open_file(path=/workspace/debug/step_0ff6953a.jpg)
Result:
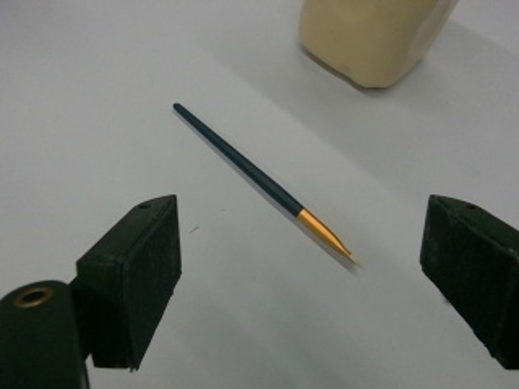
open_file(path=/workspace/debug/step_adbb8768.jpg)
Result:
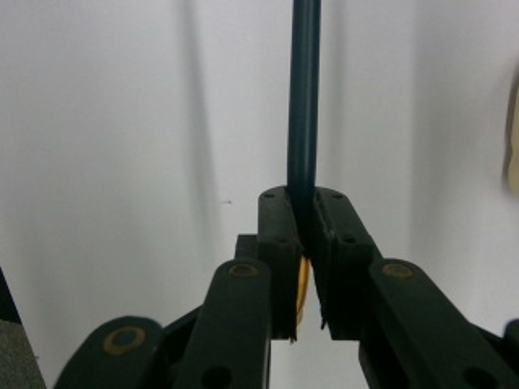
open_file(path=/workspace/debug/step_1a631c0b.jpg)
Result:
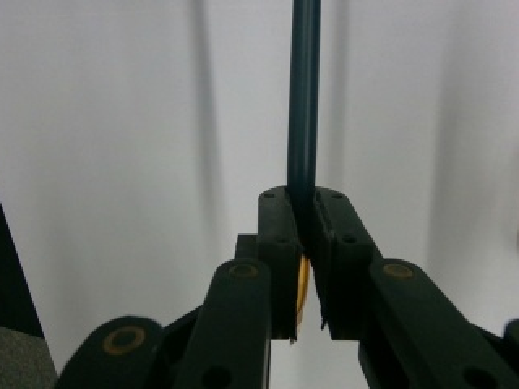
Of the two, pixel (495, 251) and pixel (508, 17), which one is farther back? pixel (495, 251)
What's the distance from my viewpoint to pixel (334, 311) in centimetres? 7.5 centimeters
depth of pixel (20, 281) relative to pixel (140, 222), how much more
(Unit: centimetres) 7.8 centimeters
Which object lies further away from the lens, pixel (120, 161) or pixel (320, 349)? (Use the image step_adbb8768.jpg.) pixel (320, 349)
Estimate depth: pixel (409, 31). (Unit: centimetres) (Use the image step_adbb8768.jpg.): 16.3 centimeters
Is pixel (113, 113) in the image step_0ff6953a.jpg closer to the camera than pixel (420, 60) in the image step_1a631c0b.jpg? no
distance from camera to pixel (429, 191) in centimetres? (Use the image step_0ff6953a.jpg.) 21.4 centimeters
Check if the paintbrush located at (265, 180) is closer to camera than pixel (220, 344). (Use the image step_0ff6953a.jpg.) no
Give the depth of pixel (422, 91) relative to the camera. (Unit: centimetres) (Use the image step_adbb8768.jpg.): 17.2 centimeters
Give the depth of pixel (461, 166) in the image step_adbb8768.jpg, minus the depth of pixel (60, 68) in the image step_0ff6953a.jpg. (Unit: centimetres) -6.0 centimeters
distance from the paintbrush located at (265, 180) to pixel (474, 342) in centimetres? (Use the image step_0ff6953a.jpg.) 13.8 centimeters
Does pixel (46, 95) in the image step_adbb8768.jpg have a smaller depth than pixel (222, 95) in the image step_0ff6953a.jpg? yes
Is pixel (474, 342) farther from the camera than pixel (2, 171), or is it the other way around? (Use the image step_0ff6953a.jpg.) pixel (2, 171)
